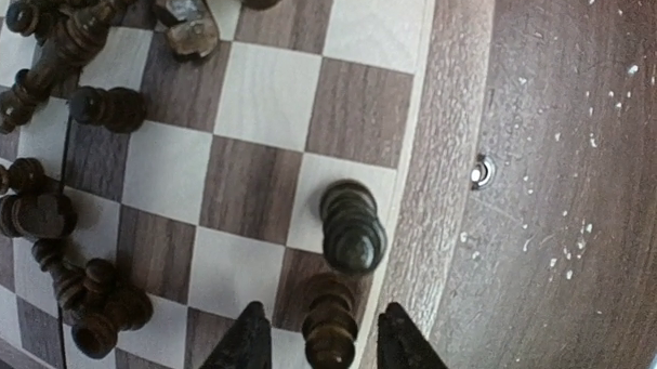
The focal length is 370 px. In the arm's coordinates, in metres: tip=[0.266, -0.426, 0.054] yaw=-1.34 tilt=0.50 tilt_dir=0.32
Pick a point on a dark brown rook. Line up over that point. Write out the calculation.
Dark brown rook: pixel (330, 330)
Going straight down, the gripper lands at: (324, 319)
Offset right in the image ≈ 0.002 m
Offset up in the image ≈ 0.005 m (measured in the arm's xy plane; from this camera angle, the point appears below the landing spot)
Image right, in the arm's axes = (cos(yaw), sin(yaw)) = (cos(-1.34), sin(-1.34)) = (0.229, -0.973)
Image up, in the arm's axes = (-sin(yaw), cos(yaw)) = (0.973, 0.229)
Move = offset right × image right + offset up × image up = 0.002 × (0.229, -0.973) + 0.005 × (0.973, 0.229) = (0.005, -0.001) m
New position = tip + move = (0.266, -0.426) + (0.005, -0.001) = (0.271, -0.427) m
Distance to move = √(0.005² + (-0.001)²) = 0.005 m
Lined up already (within 0.02 m)? 0.005 < 0.02, so yes
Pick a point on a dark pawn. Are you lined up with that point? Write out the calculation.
Dark pawn: pixel (355, 241)
Going straight down, the gripper lands at: (324, 319)
Offset right in the image ≈ 0.006 m
Offset up in the image ≈ 0.030 m
Image right, in the arm's axes = (cos(yaw), sin(yaw)) = (cos(-1.34), sin(-1.34)) = (0.229, -0.973)
Image up, in the arm's axes = (-sin(yaw), cos(yaw)) = (0.973, 0.229)
Move = offset right × image right + offset up × image up = 0.006 × (0.229, -0.973) + 0.030 × (0.973, 0.229) = (0.031, 0.001) m
New position = tip + move = (0.266, -0.426) + (0.031, 0.001) = (0.297, -0.425) m
Distance to move = √(0.031² + 0.001²) = 0.031 m
Lined up (within 0.02 m)? 0.031 ≥ 0.02, so no
